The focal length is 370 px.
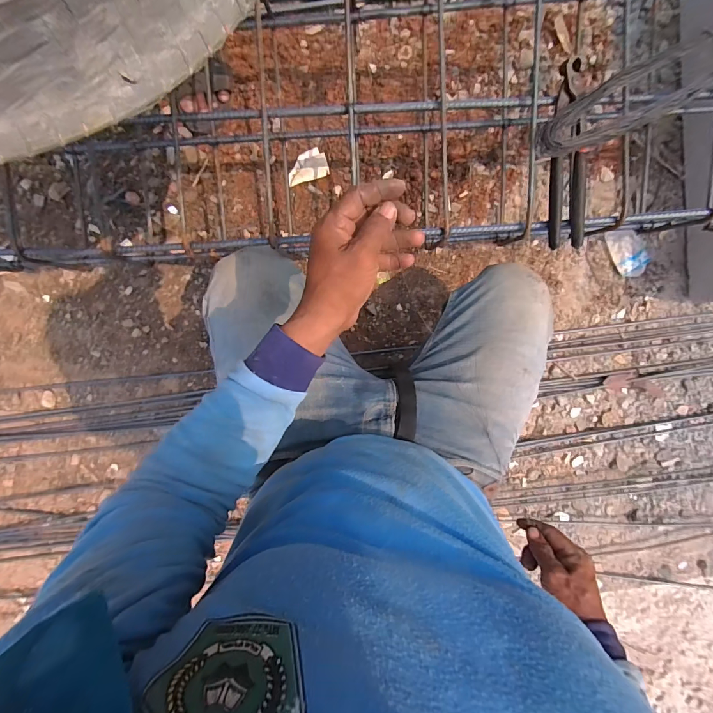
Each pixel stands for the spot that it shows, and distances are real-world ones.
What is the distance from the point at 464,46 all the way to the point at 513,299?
1.827 ft

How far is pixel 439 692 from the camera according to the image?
15.8 cm

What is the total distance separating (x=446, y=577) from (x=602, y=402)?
0.740m

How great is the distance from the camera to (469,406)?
489 millimetres

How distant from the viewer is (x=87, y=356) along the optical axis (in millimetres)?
750

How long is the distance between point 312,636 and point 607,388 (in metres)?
0.833

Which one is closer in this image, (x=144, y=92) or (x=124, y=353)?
(x=144, y=92)

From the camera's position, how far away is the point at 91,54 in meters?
0.150

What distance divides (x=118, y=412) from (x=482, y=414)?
2.327 ft

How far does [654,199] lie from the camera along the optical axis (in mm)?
758

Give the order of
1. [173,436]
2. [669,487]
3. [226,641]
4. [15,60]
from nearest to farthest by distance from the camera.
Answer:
[15,60]
[226,641]
[173,436]
[669,487]

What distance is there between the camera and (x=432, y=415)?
485 millimetres

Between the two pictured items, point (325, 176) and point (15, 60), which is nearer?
point (15, 60)

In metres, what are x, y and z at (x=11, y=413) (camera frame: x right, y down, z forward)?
(-0.714, 0.118, 0.761)

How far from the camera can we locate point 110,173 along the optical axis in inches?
27.80

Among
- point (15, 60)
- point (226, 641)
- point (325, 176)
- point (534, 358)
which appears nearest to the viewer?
point (15, 60)

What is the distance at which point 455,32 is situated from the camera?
710mm

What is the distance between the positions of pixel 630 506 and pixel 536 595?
0.780 meters

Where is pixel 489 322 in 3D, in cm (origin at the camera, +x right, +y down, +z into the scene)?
(18.6, -4.8, 51.5)

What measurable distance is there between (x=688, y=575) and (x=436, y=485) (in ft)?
2.989

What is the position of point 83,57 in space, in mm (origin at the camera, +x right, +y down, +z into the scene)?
(-110, -121, 149)

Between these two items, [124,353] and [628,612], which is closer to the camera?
[124,353]

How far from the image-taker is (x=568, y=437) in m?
0.798
